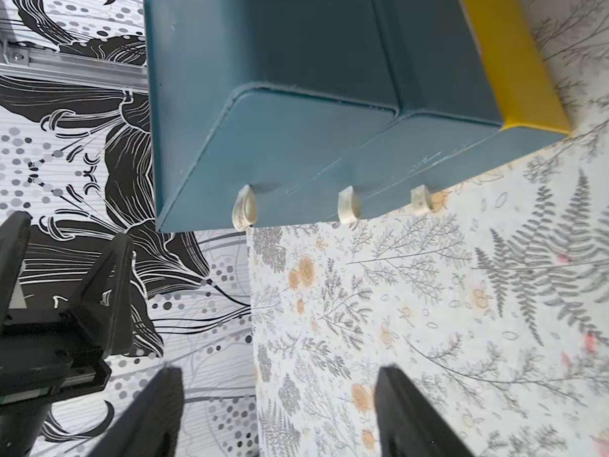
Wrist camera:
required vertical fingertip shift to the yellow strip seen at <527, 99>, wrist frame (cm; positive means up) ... 4.7
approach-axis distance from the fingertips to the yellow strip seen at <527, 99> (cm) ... 13.0
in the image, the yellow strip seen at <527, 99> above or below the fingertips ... above
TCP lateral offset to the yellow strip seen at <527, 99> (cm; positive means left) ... -13.8
